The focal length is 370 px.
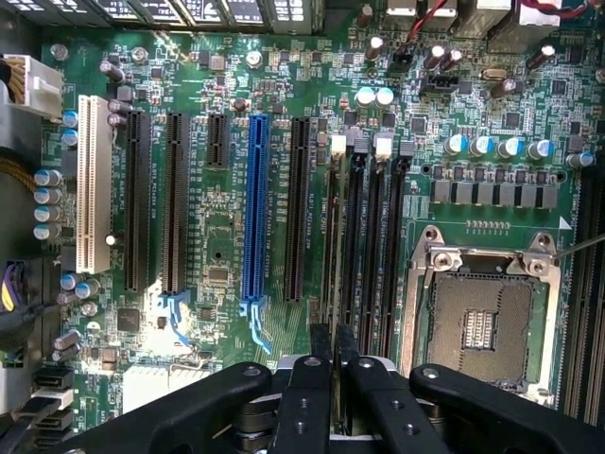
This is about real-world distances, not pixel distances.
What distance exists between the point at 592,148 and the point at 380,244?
4.54 inches

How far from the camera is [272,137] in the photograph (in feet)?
0.620

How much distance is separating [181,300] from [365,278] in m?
0.095

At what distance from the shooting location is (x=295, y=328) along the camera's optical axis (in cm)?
19.5

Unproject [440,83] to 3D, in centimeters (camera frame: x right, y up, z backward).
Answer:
(6.7, 7.1, -17.8)

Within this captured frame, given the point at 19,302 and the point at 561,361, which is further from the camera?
the point at 561,361

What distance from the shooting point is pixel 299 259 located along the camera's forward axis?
0.188 metres

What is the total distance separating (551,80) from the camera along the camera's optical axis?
0.593ft

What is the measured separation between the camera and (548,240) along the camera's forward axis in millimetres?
186

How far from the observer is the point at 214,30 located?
187 millimetres

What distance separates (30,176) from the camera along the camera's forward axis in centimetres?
18.9

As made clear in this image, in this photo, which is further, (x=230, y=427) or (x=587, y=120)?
(x=587, y=120)

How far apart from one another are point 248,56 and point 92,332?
167 mm

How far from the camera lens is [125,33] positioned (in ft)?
0.617

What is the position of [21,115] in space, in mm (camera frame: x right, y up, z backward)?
(-142, 58, -186)

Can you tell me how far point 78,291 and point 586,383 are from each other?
0.266 m

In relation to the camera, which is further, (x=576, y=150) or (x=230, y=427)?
(x=576, y=150)
